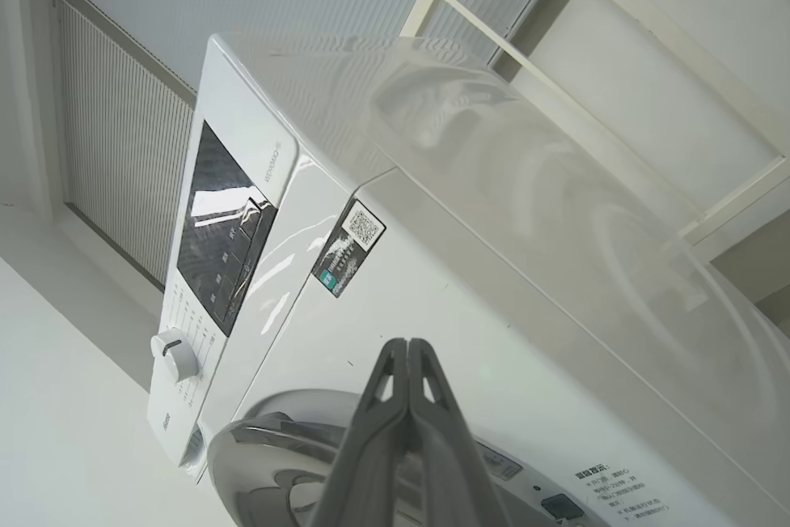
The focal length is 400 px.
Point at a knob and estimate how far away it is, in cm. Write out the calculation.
Pixel: (172, 349)
Endpoints: (162, 332), (185, 378)
Apparent span = √((185 - 162)² + (378 - 332)²) = 51 px
Actual span ≈ 5.1 cm
Distance from the camera = focal length · actual span / apparent span = 400 · 5.1 / 51 = 40.0 cm
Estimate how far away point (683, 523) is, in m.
0.216
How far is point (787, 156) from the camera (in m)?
0.723
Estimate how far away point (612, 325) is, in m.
0.273
